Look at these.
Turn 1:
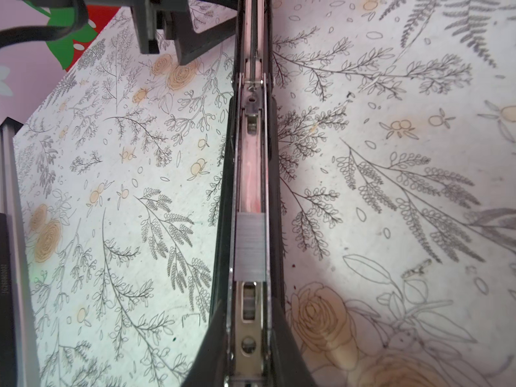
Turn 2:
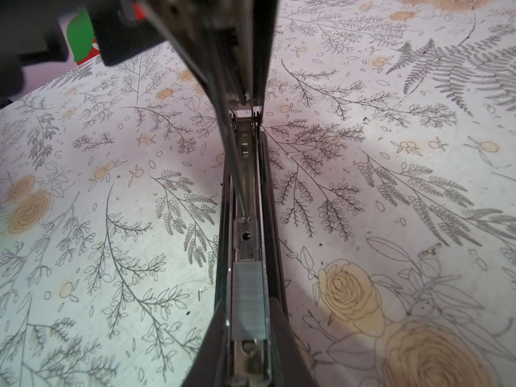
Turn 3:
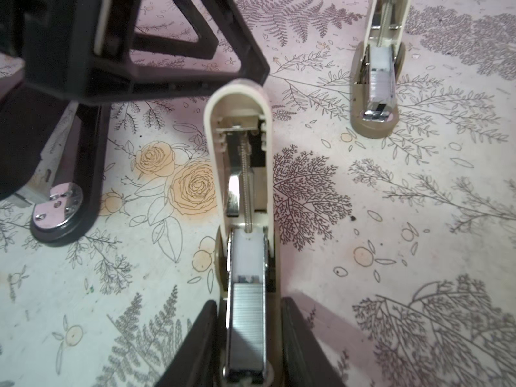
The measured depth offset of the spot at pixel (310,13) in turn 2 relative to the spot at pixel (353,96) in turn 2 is 0.090 m.
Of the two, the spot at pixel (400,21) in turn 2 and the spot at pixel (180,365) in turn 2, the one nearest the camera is the spot at pixel (180,365) in turn 2.
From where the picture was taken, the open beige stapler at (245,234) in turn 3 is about 0.092 m away.
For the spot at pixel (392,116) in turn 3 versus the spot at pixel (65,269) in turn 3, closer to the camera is the spot at pixel (65,269) in turn 3.
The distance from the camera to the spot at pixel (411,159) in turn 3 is 0.134 m.
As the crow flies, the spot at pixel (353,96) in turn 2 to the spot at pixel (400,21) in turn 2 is 0.121 m.
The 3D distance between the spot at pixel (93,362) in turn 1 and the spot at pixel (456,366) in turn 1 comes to 0.197 m.
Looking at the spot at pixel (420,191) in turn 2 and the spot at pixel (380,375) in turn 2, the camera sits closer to the spot at pixel (380,375) in turn 2.
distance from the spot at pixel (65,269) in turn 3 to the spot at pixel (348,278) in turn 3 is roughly 0.150 m
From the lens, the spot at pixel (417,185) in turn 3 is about 0.126 m away.
